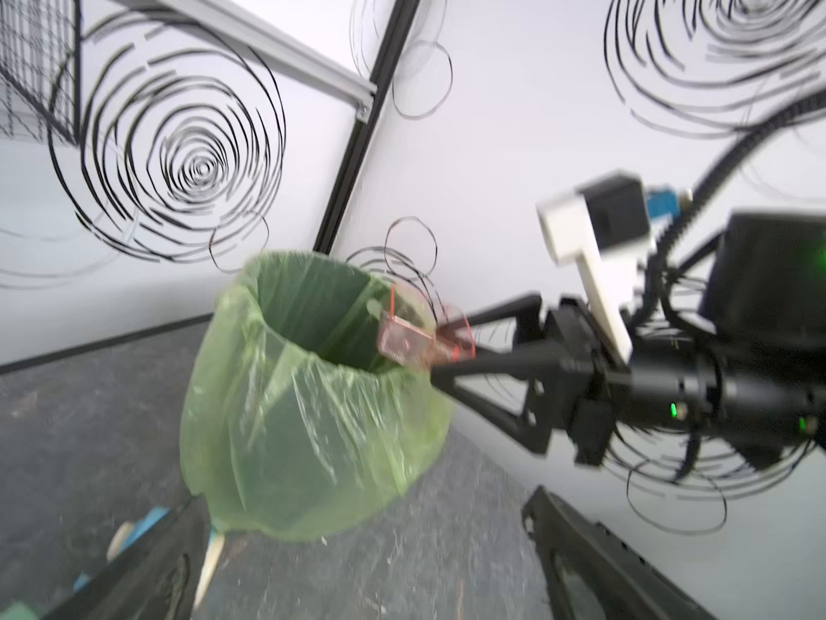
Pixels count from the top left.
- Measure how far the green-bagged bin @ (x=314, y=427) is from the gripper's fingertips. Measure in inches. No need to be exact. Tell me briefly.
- Close to 6 inches.
